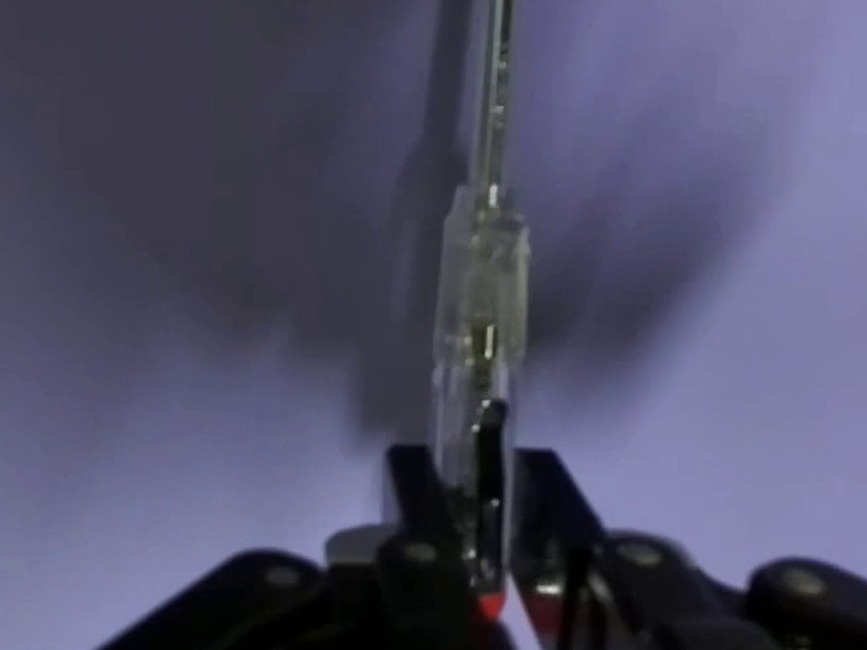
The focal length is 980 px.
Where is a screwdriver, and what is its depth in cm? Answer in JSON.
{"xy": [483, 258], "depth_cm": 16.4}
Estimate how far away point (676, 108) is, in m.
0.180
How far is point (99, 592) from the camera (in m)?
0.210
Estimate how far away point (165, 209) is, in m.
0.184
